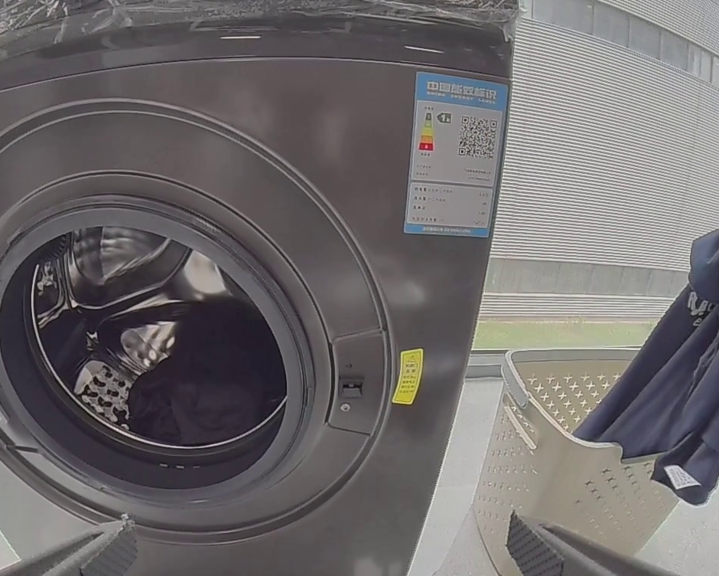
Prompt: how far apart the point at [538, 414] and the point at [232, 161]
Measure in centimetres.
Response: 49.2 centimeters

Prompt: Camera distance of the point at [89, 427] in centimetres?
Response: 38.2 centimeters

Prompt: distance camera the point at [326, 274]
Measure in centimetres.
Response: 29.6 centimeters

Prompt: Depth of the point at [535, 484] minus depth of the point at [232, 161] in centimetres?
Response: 25.9 centimeters

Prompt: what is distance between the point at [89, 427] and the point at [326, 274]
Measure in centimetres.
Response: 34.7 centimeters

